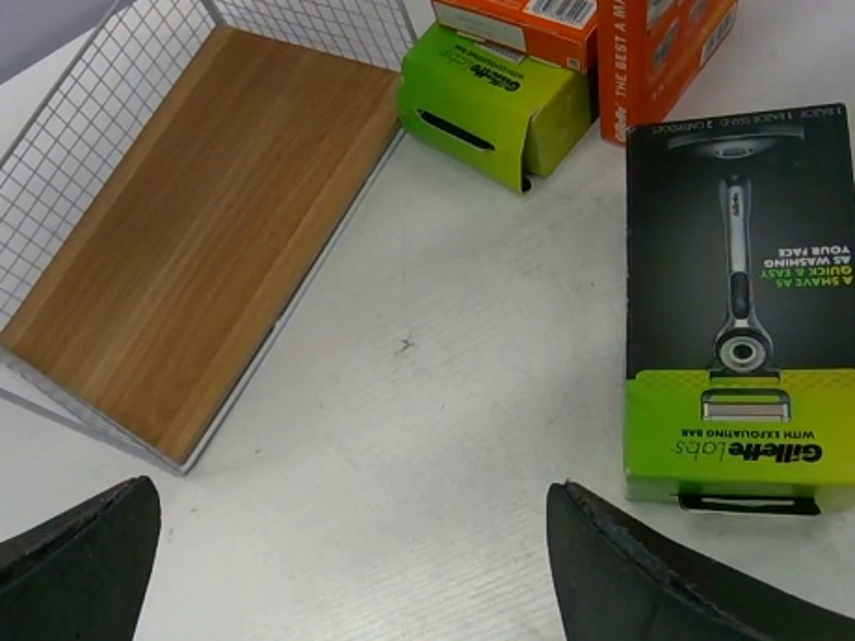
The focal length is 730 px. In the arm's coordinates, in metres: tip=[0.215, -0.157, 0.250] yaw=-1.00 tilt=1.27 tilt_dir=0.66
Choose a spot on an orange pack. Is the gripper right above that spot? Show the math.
Orange pack: pixel (525, 2)
Where the gripper would land: (513, 611)
Gap right in the picture ≈ 0.036 m
Gap up in the picture ≈ 0.297 m
Picture right, in the arm's axes = (cos(yaw), sin(yaw)) = (cos(-1.00), sin(-1.00)) = (0.540, -0.841)
Picture up, in the arm's axes = (-sin(yaw), cos(yaw)) = (0.841, 0.540)
Move = gap right × picture right + gap up × picture up = 0.036 × (0.540, -0.841) + 0.297 × (0.841, 0.540) = (0.269, 0.130) m
Target = tip + move = (0.215, -0.157) + (0.269, 0.130) = (0.484, -0.027) m
Distance to move = √(0.269² + 0.130²) = 0.299 m
Lined up (within 0.02 m)? 0.299 ≥ 0.02, so no
